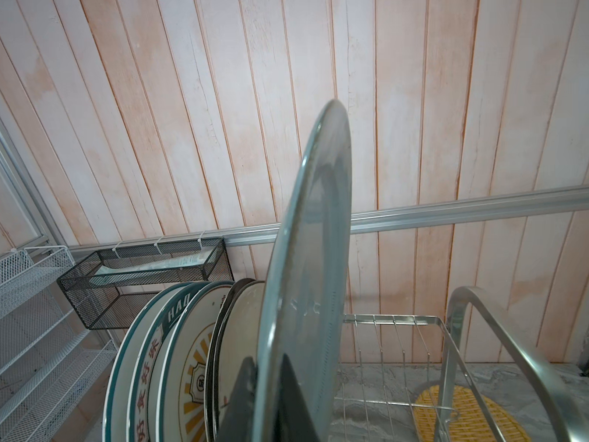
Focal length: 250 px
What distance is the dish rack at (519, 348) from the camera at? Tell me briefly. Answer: 19.3 cm.
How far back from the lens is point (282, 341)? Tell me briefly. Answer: Approximately 7.7 cm.
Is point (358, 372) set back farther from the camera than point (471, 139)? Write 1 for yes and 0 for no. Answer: 1
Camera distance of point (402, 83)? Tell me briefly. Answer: Approximately 45.5 cm.
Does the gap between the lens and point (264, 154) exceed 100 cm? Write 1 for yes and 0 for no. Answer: 0
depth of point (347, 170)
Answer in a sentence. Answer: That's 18.4 cm.
